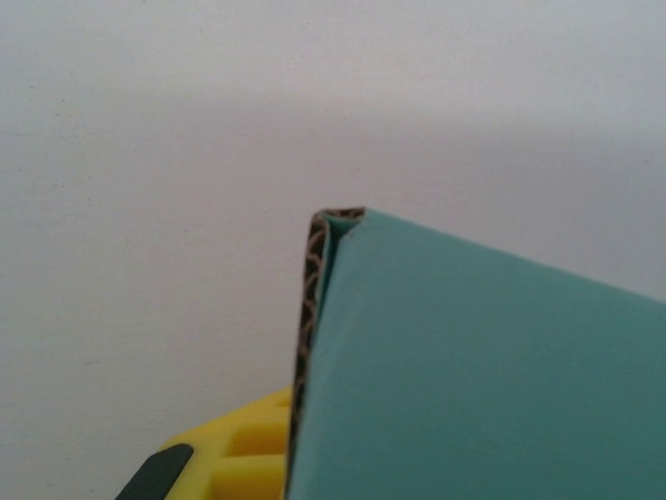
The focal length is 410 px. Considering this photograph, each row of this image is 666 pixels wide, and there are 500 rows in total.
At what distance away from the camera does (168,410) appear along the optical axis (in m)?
0.111

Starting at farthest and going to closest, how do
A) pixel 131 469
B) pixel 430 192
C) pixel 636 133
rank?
pixel 636 133
pixel 430 192
pixel 131 469

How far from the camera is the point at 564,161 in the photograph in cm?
15.2

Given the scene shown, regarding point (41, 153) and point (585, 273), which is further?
point (585, 273)

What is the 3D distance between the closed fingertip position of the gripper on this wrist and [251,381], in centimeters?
3.4

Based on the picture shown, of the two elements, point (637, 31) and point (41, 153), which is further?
point (637, 31)

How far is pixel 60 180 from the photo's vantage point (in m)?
0.115

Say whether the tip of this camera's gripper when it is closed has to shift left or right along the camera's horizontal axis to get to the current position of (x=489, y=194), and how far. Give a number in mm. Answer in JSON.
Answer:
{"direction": "right", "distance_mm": 54}

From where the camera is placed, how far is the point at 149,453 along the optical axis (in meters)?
0.108

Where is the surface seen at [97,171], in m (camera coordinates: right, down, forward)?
(-0.067, -0.023, 0.117)

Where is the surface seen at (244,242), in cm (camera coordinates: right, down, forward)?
(-2.6, -0.2, 12.2)

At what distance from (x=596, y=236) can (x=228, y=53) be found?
0.145 m

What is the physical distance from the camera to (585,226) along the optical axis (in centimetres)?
14.9

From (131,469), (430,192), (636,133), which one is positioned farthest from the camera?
(636,133)

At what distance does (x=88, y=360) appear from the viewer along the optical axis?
0.109 m

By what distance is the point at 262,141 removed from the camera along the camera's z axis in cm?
12.9

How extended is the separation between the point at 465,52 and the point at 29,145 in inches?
5.80

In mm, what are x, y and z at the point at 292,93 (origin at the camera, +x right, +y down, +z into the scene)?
(-12, -51, 134)

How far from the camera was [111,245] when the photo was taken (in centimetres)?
11.5

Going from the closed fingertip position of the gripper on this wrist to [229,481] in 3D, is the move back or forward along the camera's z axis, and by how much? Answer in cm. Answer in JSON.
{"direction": "back", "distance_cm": 3.4}

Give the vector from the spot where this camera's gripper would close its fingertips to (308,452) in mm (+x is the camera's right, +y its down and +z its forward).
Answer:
(-5, -3, -31)

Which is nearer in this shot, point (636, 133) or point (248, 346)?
point (248, 346)

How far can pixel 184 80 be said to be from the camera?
0.127 metres

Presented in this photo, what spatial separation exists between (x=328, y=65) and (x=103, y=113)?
2.86 inches

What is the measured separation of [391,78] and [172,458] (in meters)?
0.131

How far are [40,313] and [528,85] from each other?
7.03 inches
